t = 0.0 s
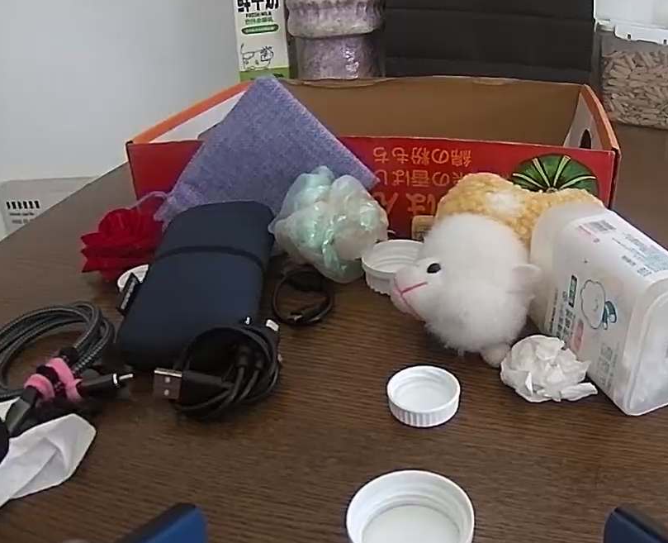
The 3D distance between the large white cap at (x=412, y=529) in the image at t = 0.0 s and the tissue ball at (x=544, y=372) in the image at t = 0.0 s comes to 0.10 m.
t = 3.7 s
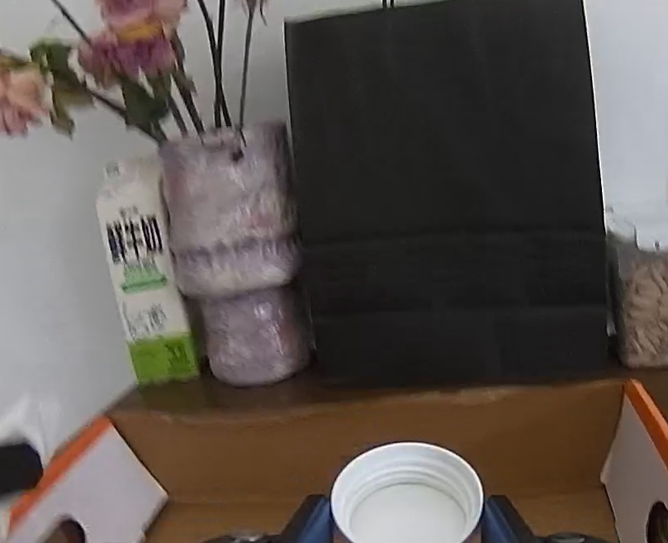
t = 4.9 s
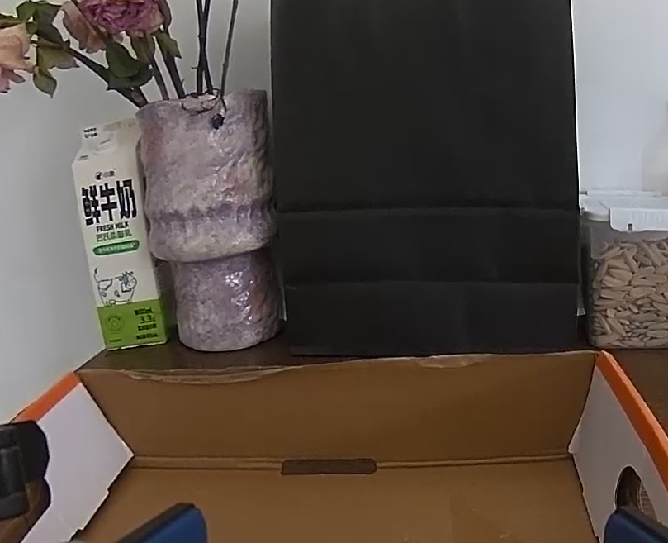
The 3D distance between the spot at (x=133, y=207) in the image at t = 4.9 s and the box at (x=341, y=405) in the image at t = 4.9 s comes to 0.35 m.
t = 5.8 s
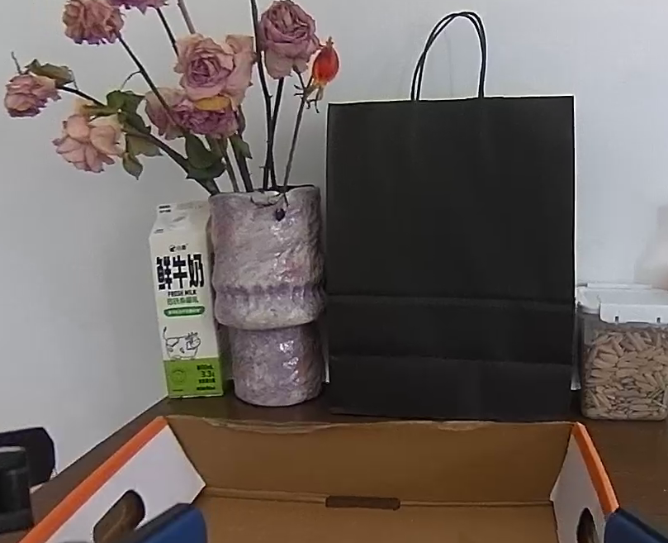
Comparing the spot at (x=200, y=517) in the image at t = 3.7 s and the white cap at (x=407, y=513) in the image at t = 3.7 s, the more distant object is the spot at (x=200, y=517) in the image at t = 3.7 s.
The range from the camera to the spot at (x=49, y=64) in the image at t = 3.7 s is 0.51 m.
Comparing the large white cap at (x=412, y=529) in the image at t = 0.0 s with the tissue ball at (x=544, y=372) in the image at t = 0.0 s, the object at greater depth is the tissue ball.
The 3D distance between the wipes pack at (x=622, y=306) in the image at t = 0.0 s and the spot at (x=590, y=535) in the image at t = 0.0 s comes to 0.09 m.
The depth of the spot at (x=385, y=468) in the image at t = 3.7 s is 0.15 m.
